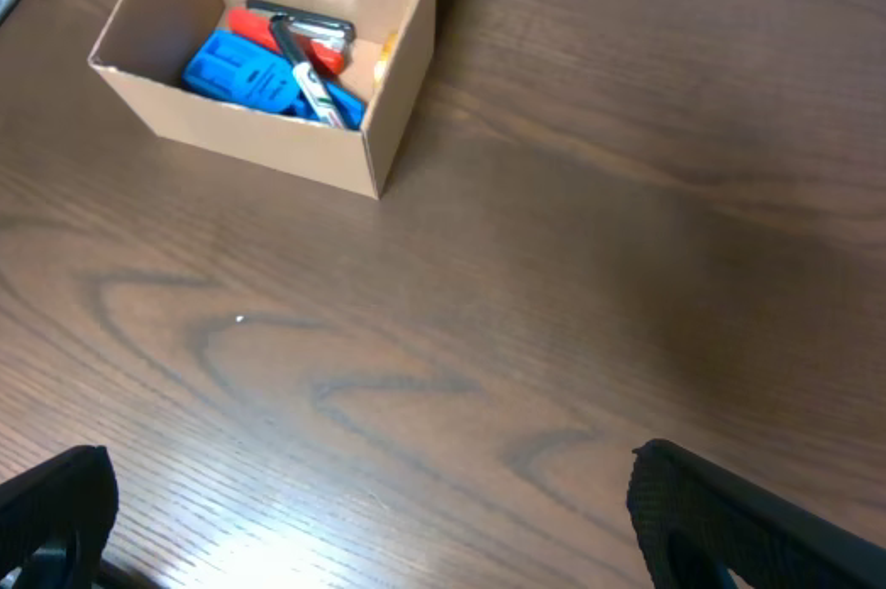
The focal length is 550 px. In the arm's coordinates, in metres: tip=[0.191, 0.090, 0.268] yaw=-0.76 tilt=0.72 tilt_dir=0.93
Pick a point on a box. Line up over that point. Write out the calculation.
Box: pixel (165, 19)
Where the gripper would land: (410, 452)
Error right in the image ≈ -0.177 m
Error up in the image ≈ 0.305 m
Image right, in the arm's axes = (cos(yaw), sin(yaw)) = (cos(-0.76), sin(-0.76)) = (0.725, -0.689)
Image up, in the arm's axes = (-sin(yaw), cos(yaw)) = (0.689, 0.725)
Move = error right · image right + error up · image up = -0.177 · (0.725, -0.689) + 0.305 · (0.689, 0.725) = (0.082, 0.343) m
Target = tip + move = (0.191, 0.090) + (0.082, 0.343) = (0.273, 0.433) m
Distance to move = √(0.082² + 0.343²) = 0.353 m
Lined up already (within 0.02 m)? 0.353 ≥ 0.02, so no
